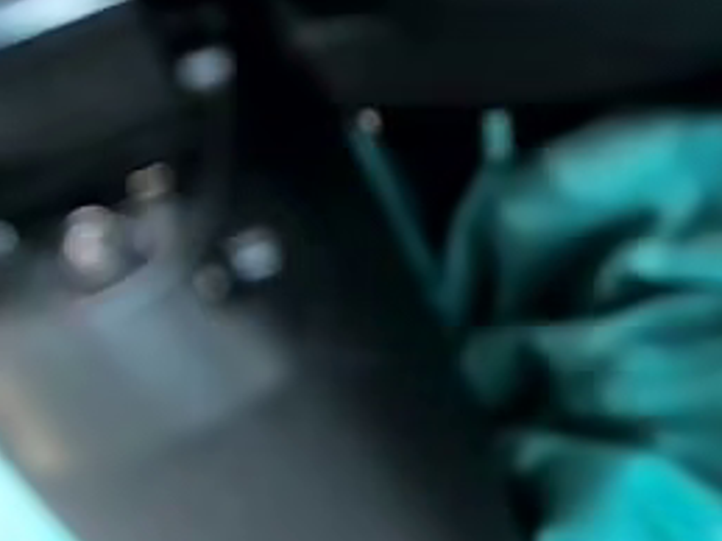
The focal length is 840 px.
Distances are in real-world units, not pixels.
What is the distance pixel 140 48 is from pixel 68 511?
2.8 cm

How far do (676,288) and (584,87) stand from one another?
0.063 feet

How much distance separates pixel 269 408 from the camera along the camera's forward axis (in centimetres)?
5.1

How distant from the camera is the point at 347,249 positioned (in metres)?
0.05

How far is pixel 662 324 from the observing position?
6.9 cm

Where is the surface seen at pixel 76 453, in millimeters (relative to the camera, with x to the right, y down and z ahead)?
(-16, 11, 53)

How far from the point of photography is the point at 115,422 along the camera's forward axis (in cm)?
5.2

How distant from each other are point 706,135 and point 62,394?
0.05 m

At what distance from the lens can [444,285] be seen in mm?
80

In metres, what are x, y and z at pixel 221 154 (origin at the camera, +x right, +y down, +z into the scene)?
(-0.007, -0.006, 0.049)

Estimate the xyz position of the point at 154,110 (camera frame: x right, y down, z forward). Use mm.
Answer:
(-11, -9, 50)

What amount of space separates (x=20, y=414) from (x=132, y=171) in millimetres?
15

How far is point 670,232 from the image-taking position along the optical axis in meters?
0.07

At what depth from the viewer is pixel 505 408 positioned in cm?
7.5

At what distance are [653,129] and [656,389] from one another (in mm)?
23

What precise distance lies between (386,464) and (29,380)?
2.1cm

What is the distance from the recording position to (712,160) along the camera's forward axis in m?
0.07

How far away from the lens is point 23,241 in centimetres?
5.3
